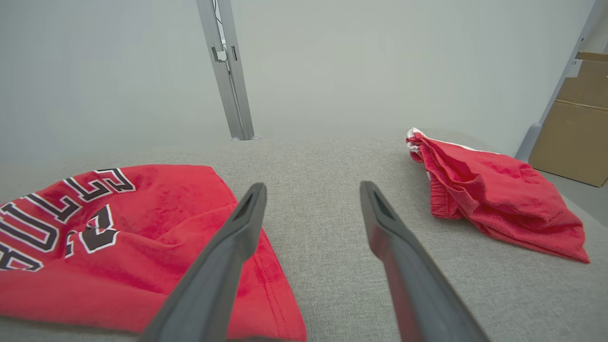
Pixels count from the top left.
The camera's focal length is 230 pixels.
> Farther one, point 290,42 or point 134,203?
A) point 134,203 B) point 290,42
B
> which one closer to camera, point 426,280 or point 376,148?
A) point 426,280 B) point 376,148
A
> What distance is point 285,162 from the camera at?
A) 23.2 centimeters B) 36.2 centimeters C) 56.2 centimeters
B
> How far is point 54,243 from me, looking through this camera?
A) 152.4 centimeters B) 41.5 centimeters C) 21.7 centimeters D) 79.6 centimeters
C
